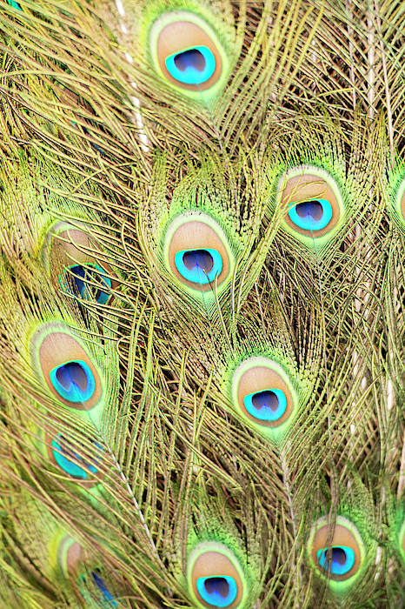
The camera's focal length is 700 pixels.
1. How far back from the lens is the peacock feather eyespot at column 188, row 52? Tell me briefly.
About 12.9 in.
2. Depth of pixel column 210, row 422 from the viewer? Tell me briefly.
Close to 14.4 in.
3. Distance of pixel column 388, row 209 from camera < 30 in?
yes
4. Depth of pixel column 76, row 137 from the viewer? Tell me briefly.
Looks like 13.8 in.
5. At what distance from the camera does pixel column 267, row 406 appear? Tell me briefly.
14.5 in from the camera.
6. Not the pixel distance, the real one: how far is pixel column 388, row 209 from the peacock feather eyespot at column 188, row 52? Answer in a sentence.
I'd say 5.0 in.
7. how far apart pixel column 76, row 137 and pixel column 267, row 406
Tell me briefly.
6.6 in or so.
